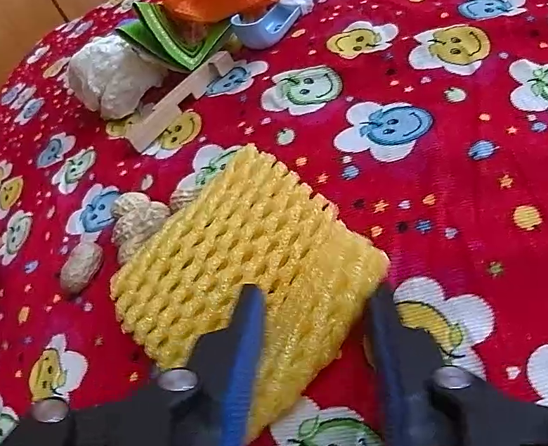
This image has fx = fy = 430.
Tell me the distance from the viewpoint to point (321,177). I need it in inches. Roughly 6.4 in from the viewpoint.
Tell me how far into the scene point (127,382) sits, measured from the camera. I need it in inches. It's about 5.7 in away.
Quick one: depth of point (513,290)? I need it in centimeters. That's 10.9 cm.
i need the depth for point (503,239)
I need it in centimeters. 11.9 cm.
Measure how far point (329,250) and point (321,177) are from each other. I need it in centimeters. 4.4 cm or so.
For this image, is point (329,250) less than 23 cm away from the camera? yep
